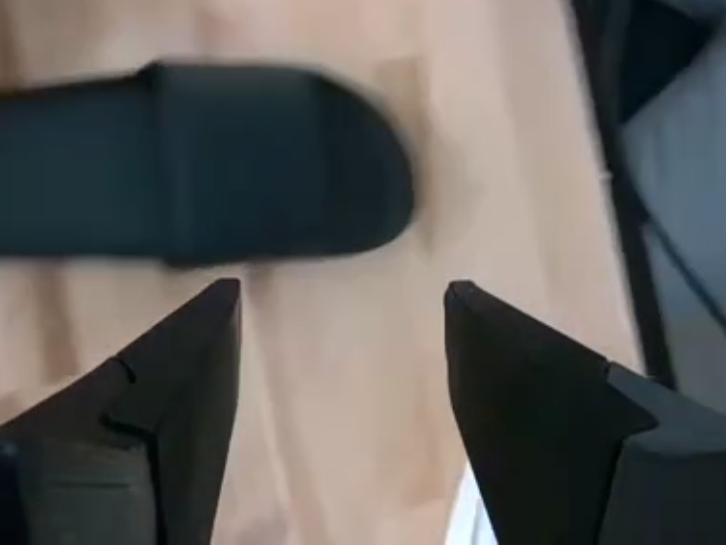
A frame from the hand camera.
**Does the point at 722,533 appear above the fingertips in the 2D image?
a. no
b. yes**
a.

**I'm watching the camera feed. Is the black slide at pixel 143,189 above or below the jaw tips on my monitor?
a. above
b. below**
a.

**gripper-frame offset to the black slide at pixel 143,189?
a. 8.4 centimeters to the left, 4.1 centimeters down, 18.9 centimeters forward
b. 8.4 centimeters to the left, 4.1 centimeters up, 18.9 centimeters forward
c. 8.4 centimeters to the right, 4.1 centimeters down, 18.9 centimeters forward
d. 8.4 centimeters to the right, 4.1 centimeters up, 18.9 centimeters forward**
a.

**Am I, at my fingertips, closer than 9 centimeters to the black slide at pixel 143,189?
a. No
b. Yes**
a.

